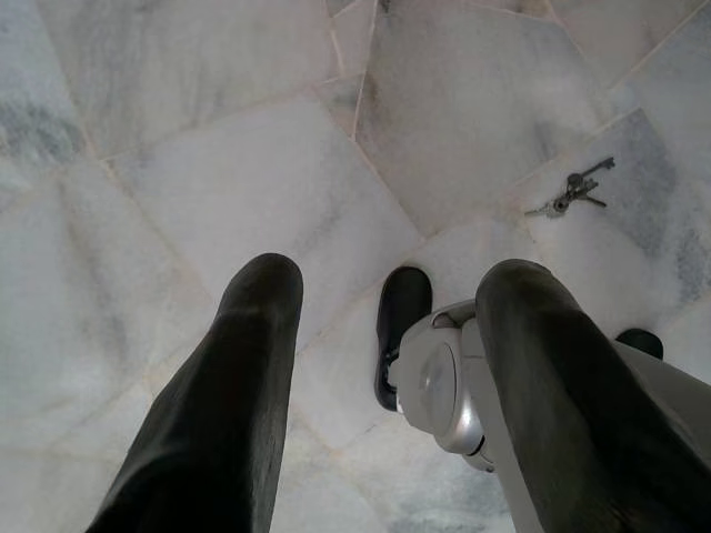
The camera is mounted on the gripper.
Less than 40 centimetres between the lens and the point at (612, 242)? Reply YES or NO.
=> NO
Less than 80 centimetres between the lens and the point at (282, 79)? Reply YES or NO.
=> YES
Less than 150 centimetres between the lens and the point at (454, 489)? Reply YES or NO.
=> YES
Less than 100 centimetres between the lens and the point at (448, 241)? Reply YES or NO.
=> YES
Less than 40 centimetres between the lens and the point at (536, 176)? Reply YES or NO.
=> NO
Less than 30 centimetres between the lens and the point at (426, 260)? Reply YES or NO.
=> NO
